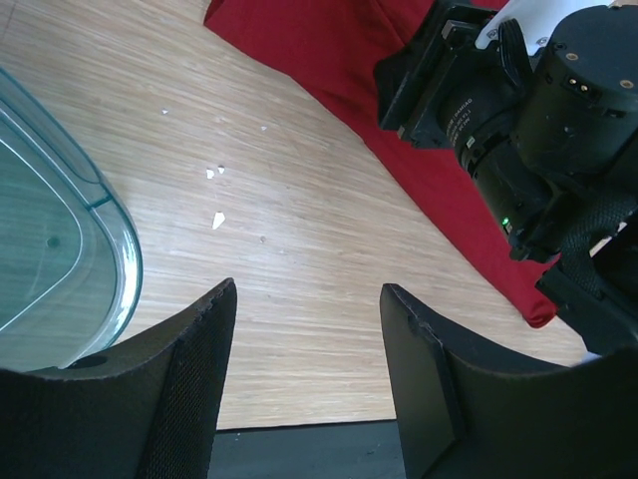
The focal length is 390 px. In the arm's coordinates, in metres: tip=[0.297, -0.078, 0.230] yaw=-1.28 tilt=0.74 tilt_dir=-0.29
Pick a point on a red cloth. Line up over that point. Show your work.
Red cloth: at (326, 44)
Spot straight below the gripper: (199, 200)
Error right in the picture ~ 0.114 m
Error up in the picture ~ 0.130 m
Picture right, in the arm's axes = (cos(yaw), sin(yaw)) = (cos(-1.28), sin(-1.28)) = (0.287, -0.958)
Picture up, in the arm's axes = (-sin(yaw), cos(yaw)) = (0.958, 0.287)
Move = error right * picture right + error up * picture up = 0.114 * (0.287, -0.958) + 0.130 * (0.958, 0.287) = (0.157, -0.072) m
Goal = tip + move = (0.297, -0.078) + (0.157, -0.072) = (0.454, -0.150) m
Length of the move = sqrt(0.157**2 + (-0.072)**2) = 0.173 m
Lined up before the move (within 0.02 m)? 0.173 >= 0.02, so no
